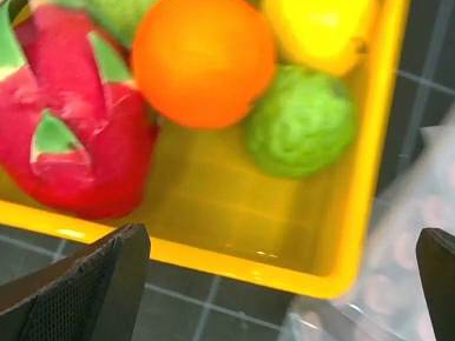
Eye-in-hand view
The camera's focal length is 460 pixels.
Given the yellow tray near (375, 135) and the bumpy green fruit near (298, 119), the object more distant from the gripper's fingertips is the yellow tray.
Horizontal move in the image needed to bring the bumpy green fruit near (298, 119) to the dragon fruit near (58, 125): left.
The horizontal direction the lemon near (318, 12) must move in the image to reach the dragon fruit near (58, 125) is left.
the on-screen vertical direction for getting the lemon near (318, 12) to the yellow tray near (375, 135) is down
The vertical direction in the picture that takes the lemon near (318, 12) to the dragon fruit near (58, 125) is down.
